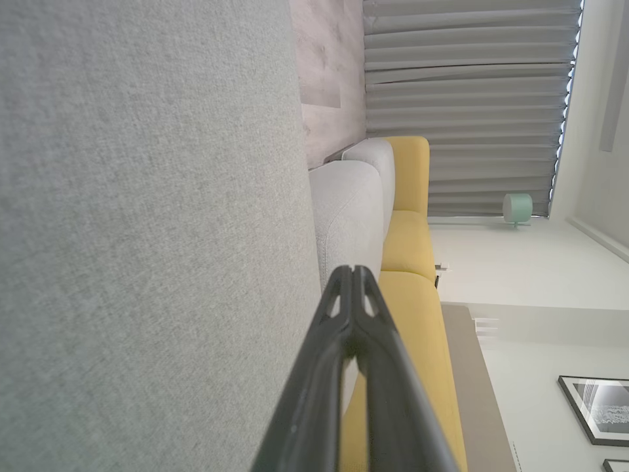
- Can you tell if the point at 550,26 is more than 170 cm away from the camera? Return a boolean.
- true
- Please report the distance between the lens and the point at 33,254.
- Estimated at 10.8 cm.
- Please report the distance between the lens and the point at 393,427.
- It's about 5.4 cm away.
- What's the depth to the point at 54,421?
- Maybe 11.2 cm.
